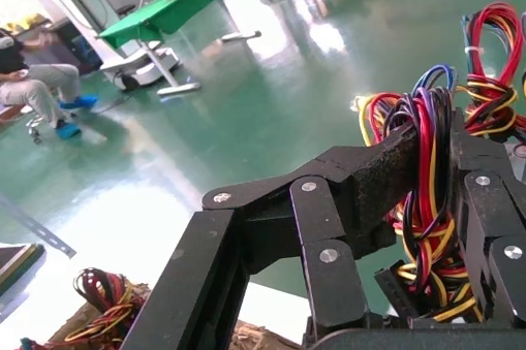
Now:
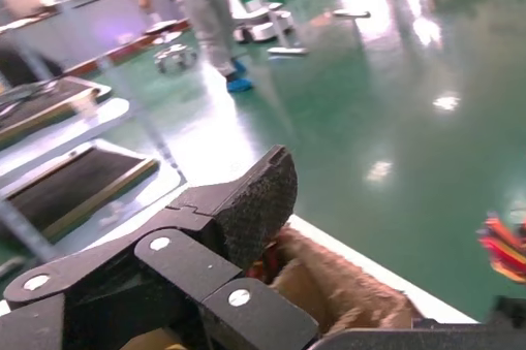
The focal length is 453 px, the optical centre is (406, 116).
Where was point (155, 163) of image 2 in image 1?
[37, 248]
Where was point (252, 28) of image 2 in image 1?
[135, 72]
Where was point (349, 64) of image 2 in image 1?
[248, 88]
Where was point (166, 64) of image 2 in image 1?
[42, 132]
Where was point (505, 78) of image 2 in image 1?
[406, 69]
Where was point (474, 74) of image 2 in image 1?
[375, 71]
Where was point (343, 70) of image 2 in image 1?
[243, 96]
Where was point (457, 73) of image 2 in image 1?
[362, 72]
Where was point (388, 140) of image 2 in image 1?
[302, 157]
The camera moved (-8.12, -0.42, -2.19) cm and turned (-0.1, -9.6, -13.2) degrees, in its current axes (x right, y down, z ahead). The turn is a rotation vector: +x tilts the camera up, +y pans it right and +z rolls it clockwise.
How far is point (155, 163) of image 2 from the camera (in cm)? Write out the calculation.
Match in image 1: (37, 248)
Lens distortion: small
Without the rotation = (37, 248) rotated by (0.1, 9.6, 13.2) degrees = (132, 163)
Disparity in x = 132 - 155 = -23 px
Pixels from centre = 132 - 406 = -274 px
Depth = (focal length * move right - pixels from centre * move ahead) / disparity = (453 * (-8.12) - (-274) * (-2.19)) / (-23) = (-3678.36 - 600.06) / (-23) = -4278.42 / (-23) = 186.0 cm
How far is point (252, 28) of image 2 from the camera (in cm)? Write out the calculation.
Match in image 1: (135, 72)
Lens distortion: small
Without the rotation = (135, 72) rotated by (0.1, 9.6, 13.2) degrees = (244, 27)
Disparity in x = 244 - 252 = -8 px, too small to triangulate
Depth by eye ~ 433.4 cm
